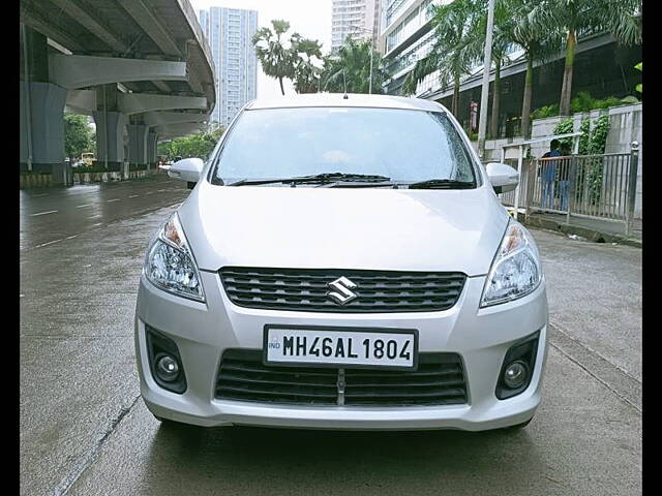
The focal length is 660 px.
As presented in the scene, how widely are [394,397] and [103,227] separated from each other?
11049 mm

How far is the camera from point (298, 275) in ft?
8.19

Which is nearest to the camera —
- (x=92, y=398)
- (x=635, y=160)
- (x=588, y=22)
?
(x=92, y=398)

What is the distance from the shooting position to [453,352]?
2.43m

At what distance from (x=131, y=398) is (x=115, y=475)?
3.02 ft

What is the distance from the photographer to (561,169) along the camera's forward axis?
13.4 m

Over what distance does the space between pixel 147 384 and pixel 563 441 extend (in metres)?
1.88

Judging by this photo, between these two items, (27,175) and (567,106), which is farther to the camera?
(27,175)

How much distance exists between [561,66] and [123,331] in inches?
1263

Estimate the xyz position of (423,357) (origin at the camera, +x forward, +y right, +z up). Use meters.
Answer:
(2.43, 0.34, -0.40)

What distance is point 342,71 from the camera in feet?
201

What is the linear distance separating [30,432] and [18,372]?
0.77 meters

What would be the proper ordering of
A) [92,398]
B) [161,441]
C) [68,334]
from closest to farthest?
[161,441] → [92,398] → [68,334]

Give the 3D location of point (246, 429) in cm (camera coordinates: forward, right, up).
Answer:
(308, -39, -84)

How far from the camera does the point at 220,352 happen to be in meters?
2.44

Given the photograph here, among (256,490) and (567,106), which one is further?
(567,106)

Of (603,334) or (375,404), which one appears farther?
(603,334)

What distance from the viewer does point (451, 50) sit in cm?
3089

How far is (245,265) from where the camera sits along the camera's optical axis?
2.52 metres

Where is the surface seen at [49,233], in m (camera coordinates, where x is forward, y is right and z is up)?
(11.45, -4.87, 0.26)

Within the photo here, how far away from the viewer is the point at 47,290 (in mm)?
6441

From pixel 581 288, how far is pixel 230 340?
5226mm

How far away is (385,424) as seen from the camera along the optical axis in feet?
7.93
